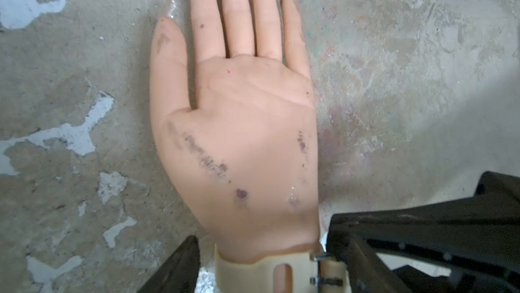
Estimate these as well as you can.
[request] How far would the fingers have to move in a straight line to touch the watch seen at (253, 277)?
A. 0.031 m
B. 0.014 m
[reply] B. 0.014 m
